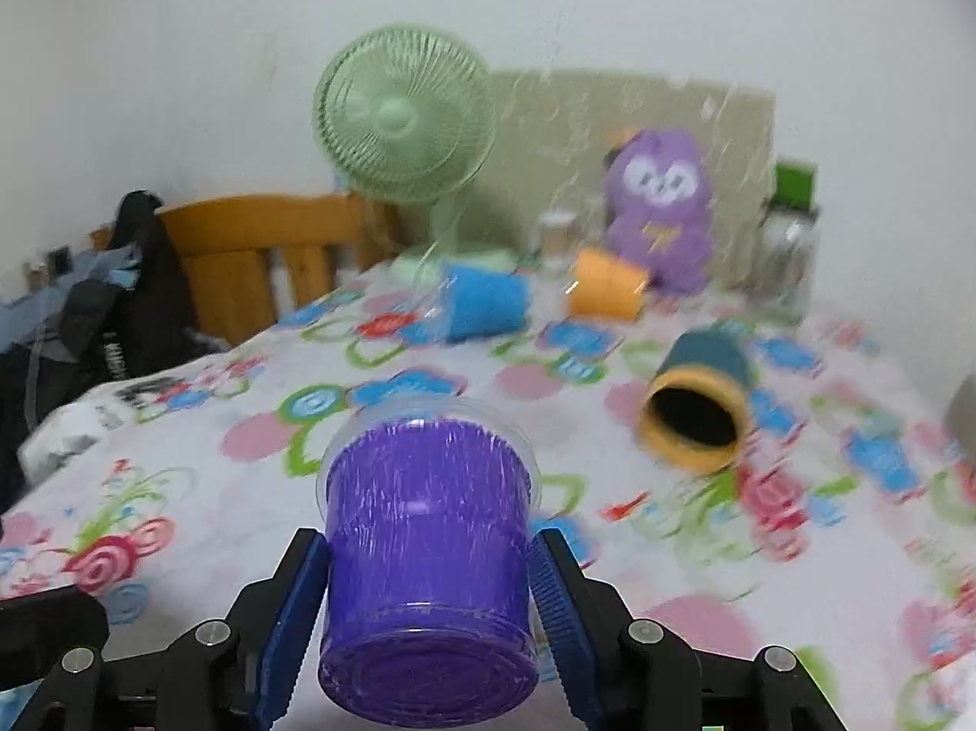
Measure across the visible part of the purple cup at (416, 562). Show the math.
True span ≈ 4.7 cm
Edge pixels: (331, 562), (524, 562)
Span in pixels = 524 − 331 = 193 px
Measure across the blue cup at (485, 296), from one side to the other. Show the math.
True span ≈ 5.8 cm
Edge pixels: (485, 270), (485, 336)
Span in pixels = 336 − 270 = 66 px
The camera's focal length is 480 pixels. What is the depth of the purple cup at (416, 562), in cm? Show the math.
Distance = focal length × true span ÷ span in pixels = 480 × 4.7 ÷ 193 = 11.7 cm
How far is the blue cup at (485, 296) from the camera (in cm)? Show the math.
Distance = focal length × true span ÷ span in pixels = 480 × 5.8 ÷ 66 = 42.2 cm
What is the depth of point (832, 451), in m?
0.241
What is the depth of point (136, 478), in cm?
28.4
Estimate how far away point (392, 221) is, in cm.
70.7
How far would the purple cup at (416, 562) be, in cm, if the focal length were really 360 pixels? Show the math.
Distance = focal length × true span ÷ span in pixels = 360 × 4.7 ÷ 193 = 8.8 cm
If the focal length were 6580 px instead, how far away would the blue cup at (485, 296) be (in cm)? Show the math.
Distance = focal length × true span ÷ span in pixels = 6580 × 5.8 ÷ 66 = 578.2 cm
